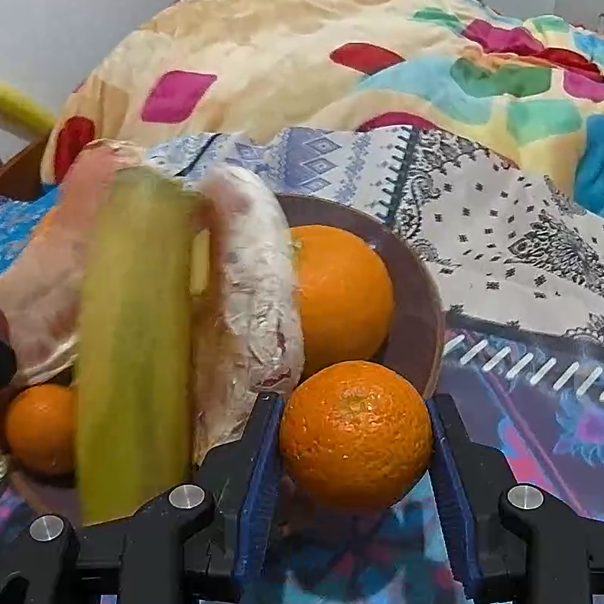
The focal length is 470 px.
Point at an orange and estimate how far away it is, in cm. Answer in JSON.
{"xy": [357, 427], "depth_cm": 9.9}
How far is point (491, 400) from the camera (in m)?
0.172
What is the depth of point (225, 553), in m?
0.067
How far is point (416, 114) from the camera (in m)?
0.362
